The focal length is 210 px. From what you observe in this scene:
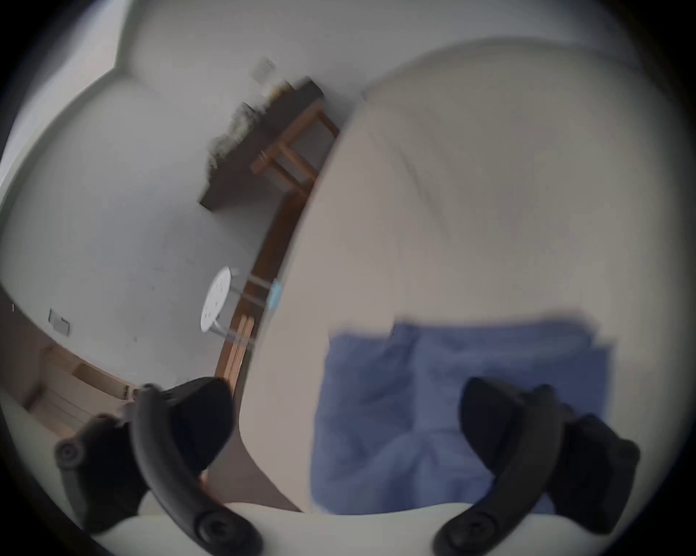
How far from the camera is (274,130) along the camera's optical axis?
68.8 centimetres

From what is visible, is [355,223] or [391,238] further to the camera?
[355,223]

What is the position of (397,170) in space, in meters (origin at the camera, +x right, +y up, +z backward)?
(0.080, 0.175, -0.303)

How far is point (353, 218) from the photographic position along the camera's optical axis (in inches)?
12.63

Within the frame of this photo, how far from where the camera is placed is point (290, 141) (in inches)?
25.32

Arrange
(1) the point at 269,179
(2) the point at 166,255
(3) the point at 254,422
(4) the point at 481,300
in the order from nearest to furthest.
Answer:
(4) the point at 481,300
(3) the point at 254,422
(2) the point at 166,255
(1) the point at 269,179

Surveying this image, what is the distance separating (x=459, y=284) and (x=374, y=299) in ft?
0.318

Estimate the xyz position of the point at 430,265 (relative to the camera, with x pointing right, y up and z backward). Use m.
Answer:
(0.087, 0.014, -0.208)

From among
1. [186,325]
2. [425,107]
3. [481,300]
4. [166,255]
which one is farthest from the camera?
[186,325]

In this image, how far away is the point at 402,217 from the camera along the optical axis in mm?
257

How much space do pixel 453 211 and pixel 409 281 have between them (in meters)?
0.098

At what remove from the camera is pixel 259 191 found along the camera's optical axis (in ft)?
5.108

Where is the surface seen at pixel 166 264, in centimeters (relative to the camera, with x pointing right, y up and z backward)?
(-123.0, 9.5, -104.9)

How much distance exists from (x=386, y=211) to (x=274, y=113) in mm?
756

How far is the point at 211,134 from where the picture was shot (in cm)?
116.1

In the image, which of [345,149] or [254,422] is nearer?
[254,422]

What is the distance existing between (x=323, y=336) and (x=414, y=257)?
153mm

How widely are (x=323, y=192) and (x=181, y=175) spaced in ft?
4.650

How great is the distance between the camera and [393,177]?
30.1cm

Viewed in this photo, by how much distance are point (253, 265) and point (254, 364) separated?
1360mm

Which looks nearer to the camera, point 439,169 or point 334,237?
point 439,169

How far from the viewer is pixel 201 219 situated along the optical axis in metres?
1.217

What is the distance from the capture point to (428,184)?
0.251 m
